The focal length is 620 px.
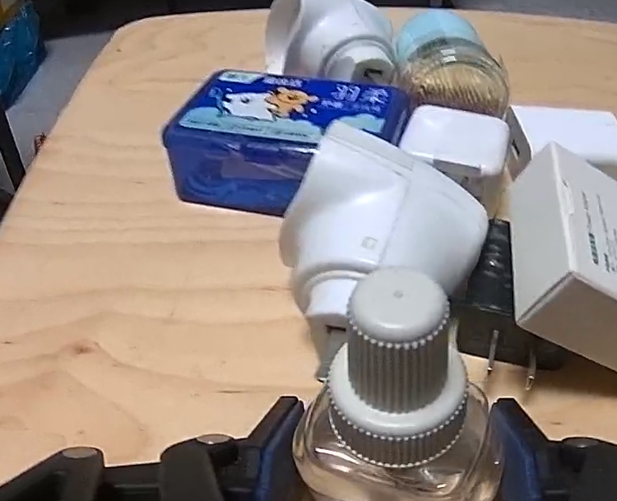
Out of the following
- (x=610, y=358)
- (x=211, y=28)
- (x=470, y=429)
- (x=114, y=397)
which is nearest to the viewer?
(x=470, y=429)

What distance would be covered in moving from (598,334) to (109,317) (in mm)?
150

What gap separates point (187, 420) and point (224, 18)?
0.29 metres

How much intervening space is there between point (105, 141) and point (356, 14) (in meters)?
0.13

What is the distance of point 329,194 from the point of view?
0.542 ft

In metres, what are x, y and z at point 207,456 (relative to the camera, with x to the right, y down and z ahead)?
(-0.018, 0.035, 0.101)

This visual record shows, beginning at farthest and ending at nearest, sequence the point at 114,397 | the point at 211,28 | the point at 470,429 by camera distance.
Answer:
the point at 211,28 > the point at 114,397 > the point at 470,429

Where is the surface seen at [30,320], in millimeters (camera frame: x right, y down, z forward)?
(-97, 23, 197)

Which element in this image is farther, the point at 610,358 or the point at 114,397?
the point at 114,397

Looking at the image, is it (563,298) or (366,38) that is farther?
(366,38)

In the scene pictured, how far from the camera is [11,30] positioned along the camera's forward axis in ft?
3.39

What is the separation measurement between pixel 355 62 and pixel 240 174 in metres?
0.07

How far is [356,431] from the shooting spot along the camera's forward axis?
107 mm

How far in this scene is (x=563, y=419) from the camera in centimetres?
16.1

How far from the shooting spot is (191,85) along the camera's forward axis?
0.31 meters

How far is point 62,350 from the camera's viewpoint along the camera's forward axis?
0.612 feet

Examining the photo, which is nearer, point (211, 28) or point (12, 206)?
point (12, 206)

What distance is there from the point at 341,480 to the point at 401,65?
182mm

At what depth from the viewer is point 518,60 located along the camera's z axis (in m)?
0.33

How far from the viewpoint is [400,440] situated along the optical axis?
0.10 m

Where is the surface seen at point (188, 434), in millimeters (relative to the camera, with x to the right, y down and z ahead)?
(-34, 50, 164)

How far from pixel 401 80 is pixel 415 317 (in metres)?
0.17

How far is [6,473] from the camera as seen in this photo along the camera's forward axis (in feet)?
0.50
